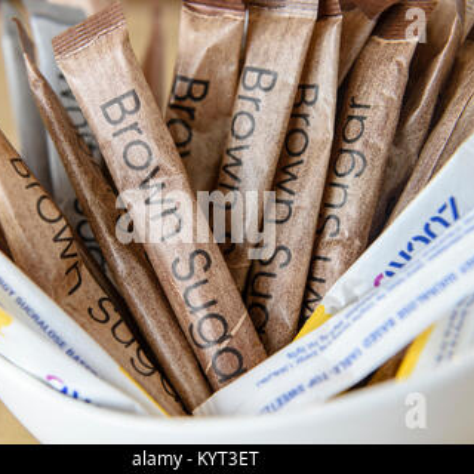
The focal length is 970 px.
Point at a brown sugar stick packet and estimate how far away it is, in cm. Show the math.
Location: (117, 251)
Edges: (17, 22), (197, 405)
Apparent size = √((197 − 17)² + (405 − 22)²) = 423 px
Physical size ≈ 10.5 cm
Distance = focal length × physical size / apparent size = 970 × 10.5 / 423 = 24.1 cm
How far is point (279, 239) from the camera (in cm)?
24.2
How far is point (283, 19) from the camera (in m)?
0.239
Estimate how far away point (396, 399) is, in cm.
18.7
